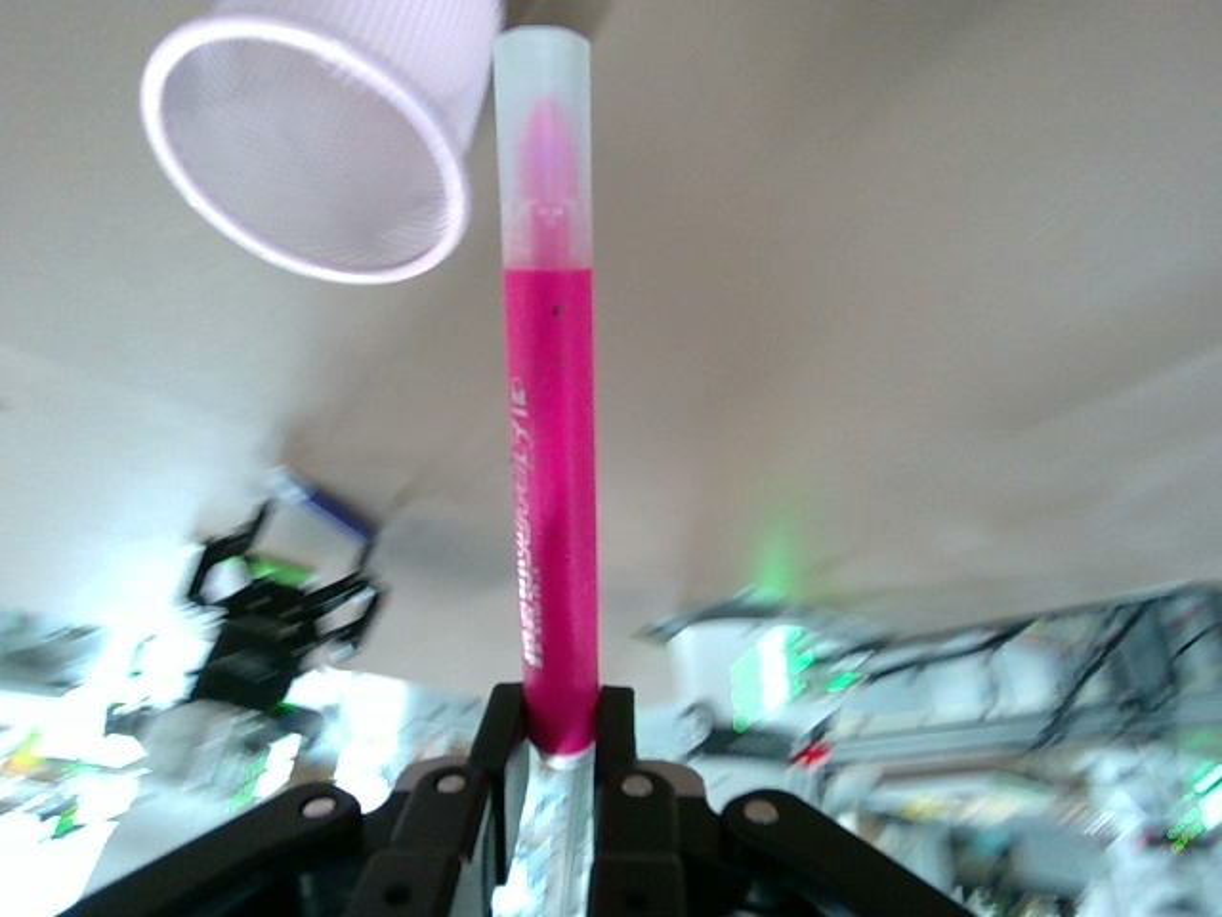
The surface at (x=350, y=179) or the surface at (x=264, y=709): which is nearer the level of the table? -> The surface at (x=350, y=179)
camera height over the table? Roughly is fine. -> 26 cm
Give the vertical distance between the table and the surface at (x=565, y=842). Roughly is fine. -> 25 cm
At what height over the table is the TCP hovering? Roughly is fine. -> 23 cm
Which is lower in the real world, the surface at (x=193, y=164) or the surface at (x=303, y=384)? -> The surface at (x=303, y=384)
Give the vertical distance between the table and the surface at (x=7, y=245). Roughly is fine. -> 0 cm
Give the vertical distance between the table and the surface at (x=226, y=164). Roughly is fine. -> 8 cm
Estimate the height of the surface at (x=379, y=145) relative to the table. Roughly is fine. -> 6 cm
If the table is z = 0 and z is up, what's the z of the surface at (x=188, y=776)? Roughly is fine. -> 22 cm
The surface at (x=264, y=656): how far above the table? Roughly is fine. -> 12 cm
